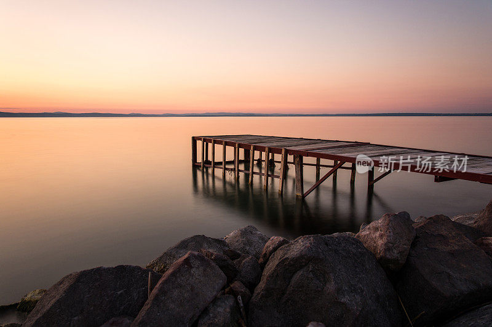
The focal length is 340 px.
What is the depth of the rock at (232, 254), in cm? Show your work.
Edges: (225, 250), (240, 257)
Physical size ~ 27.2 cm
Apparent size = sqrt((240 - 225)**2 + (257 - 250)**2) = 17 px
Distance from the camera = focal length * physical size / apparent size = 340 * 27.2 / 17 = 544.0 cm
